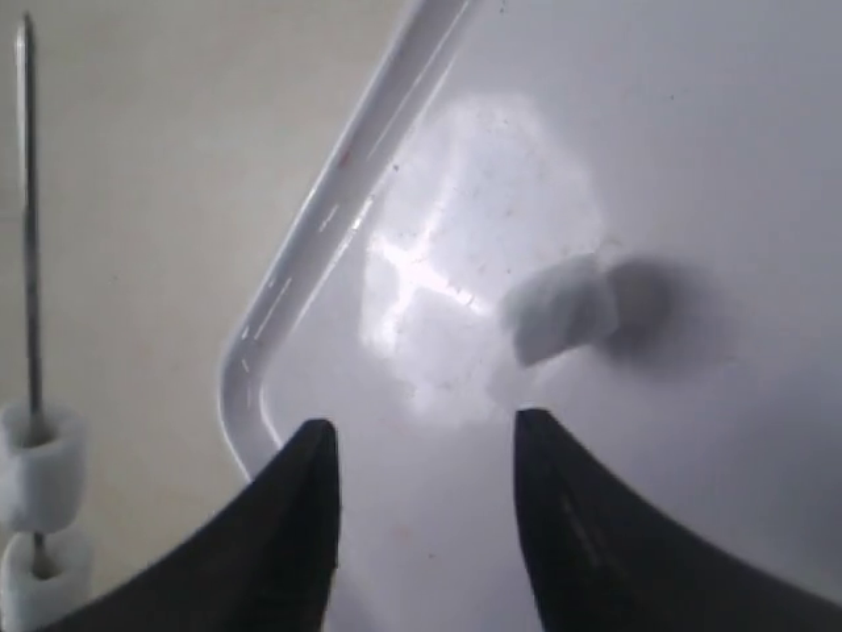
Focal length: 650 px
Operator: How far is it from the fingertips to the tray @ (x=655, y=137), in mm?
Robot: 95 millimetres
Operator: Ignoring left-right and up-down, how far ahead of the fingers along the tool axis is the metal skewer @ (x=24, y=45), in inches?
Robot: 14.0 inches
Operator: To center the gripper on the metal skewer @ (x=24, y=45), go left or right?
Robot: left
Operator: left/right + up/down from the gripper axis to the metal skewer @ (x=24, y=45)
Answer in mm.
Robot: left 255 millimetres, then up 73 millimetres
